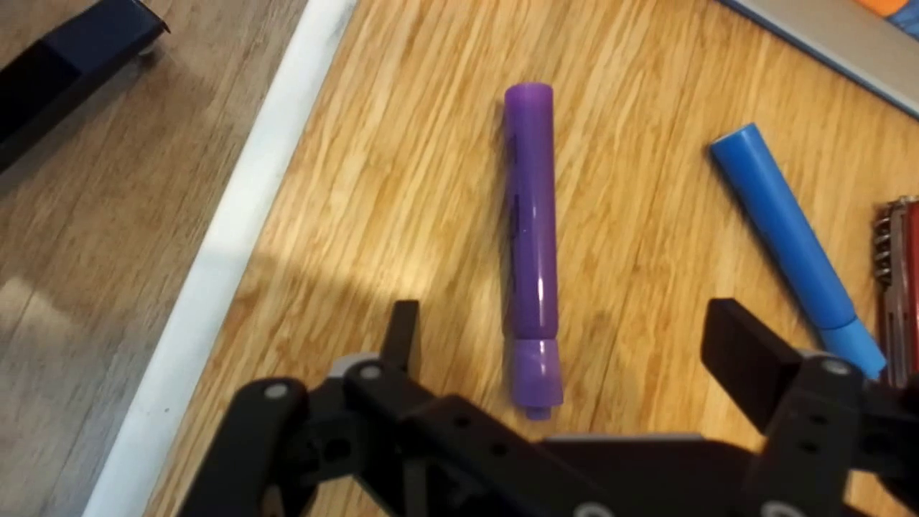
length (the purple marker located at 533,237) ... 121 mm
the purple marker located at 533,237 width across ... 16 mm
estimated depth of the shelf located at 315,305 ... 183 mm
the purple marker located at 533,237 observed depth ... 188 mm
